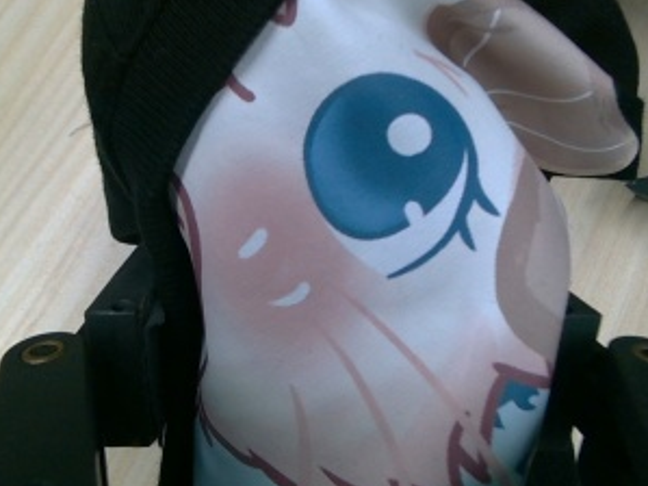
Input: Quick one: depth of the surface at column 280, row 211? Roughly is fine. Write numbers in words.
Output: six centimetres
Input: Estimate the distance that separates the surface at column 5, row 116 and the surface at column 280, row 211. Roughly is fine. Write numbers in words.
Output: nineteen centimetres
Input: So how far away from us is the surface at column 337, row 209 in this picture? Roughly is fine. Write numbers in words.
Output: six centimetres
